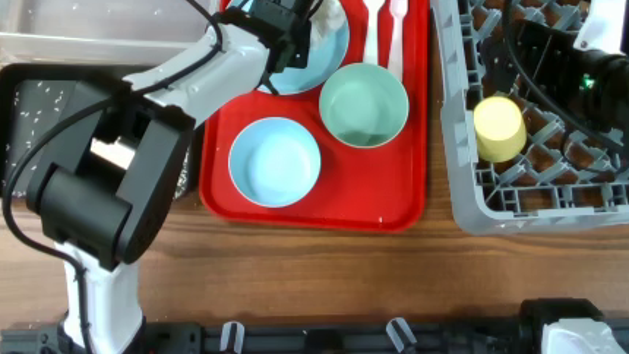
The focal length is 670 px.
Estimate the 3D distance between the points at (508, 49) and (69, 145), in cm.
38.1
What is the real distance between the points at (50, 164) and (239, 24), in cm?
24.3
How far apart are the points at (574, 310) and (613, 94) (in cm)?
28.2
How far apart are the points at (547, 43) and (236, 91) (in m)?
0.284
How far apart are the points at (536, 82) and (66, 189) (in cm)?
39.9
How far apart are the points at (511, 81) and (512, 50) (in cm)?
3.1
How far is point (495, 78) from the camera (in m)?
0.606
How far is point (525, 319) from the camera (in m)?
0.710
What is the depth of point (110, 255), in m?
0.496
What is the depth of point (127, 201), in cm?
48.2
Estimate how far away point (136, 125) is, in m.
0.516
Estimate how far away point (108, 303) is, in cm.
58.6
